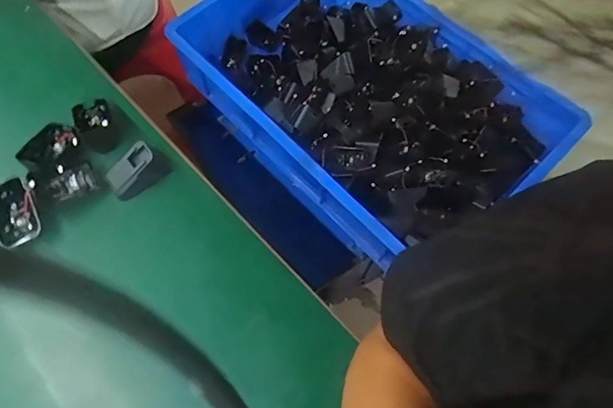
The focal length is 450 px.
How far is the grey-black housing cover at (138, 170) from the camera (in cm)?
51.7
